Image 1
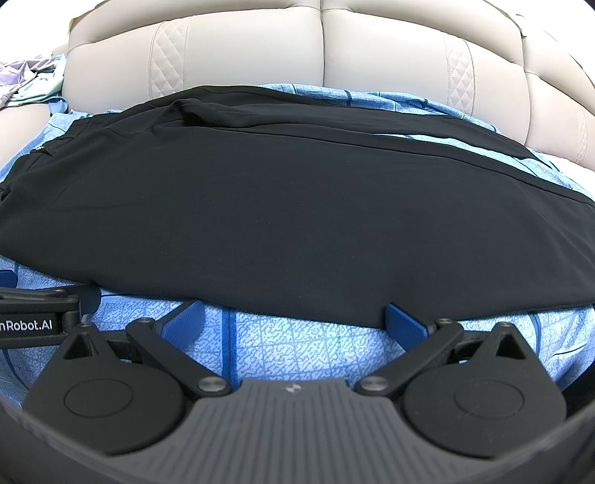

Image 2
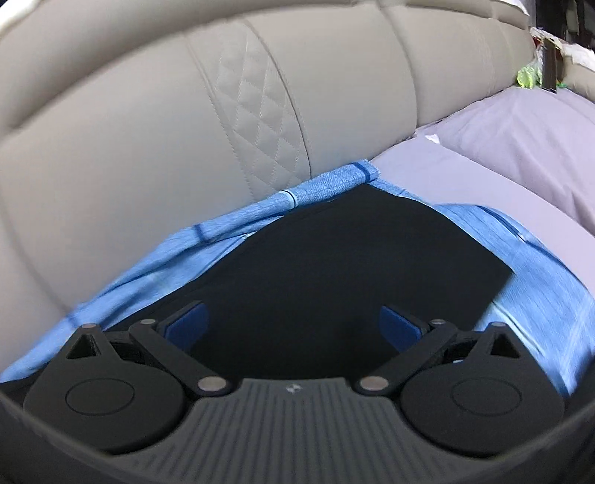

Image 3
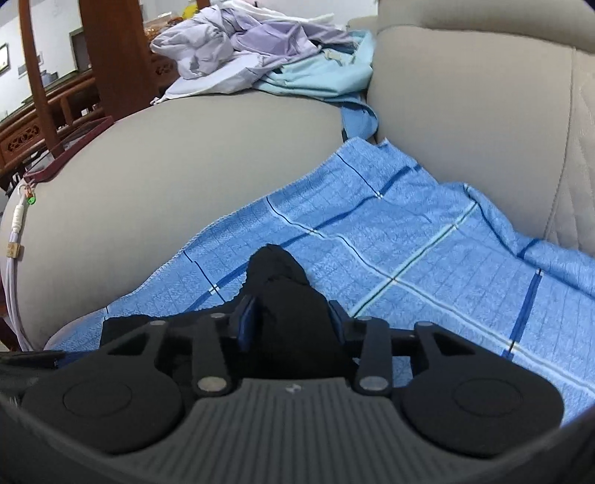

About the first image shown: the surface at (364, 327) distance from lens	0.137m
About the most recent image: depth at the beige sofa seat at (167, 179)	0.291m
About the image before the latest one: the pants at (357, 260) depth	0.217m
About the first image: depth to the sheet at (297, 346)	0.128m
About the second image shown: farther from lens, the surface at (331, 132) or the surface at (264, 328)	the surface at (331, 132)
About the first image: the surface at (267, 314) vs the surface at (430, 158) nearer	the surface at (267, 314)
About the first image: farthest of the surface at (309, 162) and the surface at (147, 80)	the surface at (147, 80)
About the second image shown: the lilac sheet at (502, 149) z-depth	0.378m
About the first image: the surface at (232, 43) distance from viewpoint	0.450m
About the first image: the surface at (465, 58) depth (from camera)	0.460m
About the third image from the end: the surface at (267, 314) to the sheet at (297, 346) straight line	0.024m
